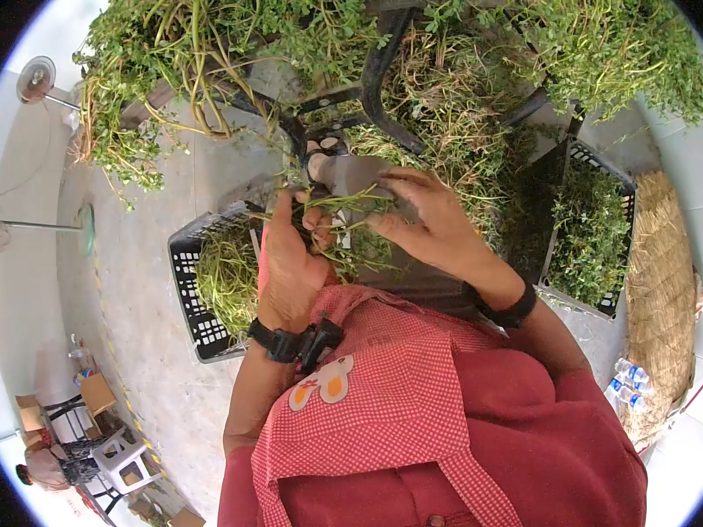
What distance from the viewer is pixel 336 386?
211 mm

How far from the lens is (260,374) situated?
26.0cm

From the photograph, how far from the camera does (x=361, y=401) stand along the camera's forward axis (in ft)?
0.624

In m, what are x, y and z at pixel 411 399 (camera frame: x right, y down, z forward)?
(0.045, 0.105, 0.186)

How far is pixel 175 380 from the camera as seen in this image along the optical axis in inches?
43.78

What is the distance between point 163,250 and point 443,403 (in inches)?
56.06

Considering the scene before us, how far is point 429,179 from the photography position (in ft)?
0.891

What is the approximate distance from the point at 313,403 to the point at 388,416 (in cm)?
6.4

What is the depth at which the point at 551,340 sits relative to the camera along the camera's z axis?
0.226 meters

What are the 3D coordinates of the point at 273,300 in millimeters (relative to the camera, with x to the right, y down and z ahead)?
(-81, 38, 269)

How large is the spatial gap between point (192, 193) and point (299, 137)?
2.597ft

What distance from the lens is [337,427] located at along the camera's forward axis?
0.176 m

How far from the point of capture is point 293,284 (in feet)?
0.887

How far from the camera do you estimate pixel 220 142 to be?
3.484 feet

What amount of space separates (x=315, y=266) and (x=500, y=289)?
0.630 feet

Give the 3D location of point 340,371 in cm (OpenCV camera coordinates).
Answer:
(-1.0, 9.7, 23.2)
